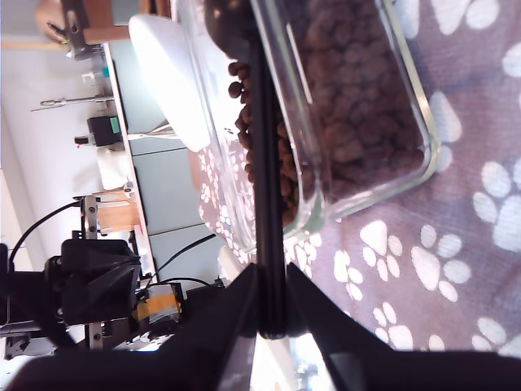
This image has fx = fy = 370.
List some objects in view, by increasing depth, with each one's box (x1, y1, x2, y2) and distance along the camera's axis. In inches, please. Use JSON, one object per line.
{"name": "brown pet food kibble", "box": [333, 138, 364, 163], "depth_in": 5.0}
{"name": "clear glass container", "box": [180, 0, 440, 251], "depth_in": 5.1}
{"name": "brown pet food kibble", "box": [335, 22, 352, 48], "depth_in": 5.3}
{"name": "brown pet food kibble", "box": [238, 67, 249, 81], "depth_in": 6.5}
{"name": "brown pet food kibble", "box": [240, 91, 252, 104], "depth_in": 6.5}
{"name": "white plastic object", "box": [129, 15, 210, 152], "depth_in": 11.5}
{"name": "metal tool", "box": [31, 95, 114, 112], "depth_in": 98.3}
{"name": "white plastic object", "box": [97, 147, 129, 191], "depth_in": 98.9}

